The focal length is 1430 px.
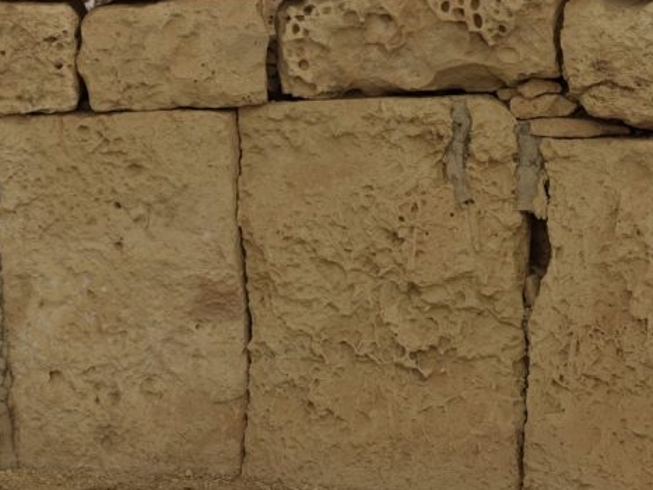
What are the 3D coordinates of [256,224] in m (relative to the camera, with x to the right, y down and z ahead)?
(-0.18, -0.05, 3.65)

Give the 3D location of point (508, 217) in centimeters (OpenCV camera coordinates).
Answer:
(44, -7, 355)

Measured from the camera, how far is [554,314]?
140 inches

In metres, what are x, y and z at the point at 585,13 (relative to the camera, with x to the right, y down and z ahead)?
(0.60, -0.54, 3.38)

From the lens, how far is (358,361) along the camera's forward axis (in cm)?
368

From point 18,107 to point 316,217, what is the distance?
2.68ft

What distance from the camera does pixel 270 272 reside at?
3.67 metres

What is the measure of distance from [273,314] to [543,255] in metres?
0.70

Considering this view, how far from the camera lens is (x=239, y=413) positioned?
3.78 meters

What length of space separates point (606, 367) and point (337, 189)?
2.55 feet

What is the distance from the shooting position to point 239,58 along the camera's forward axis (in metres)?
3.56

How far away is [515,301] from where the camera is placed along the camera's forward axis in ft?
11.8

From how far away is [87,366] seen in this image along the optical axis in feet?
12.4

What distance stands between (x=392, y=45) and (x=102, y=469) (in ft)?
4.48

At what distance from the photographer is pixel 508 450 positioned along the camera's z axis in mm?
3661

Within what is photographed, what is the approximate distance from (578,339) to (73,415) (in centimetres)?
133

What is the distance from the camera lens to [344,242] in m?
3.61

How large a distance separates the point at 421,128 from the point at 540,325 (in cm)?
57
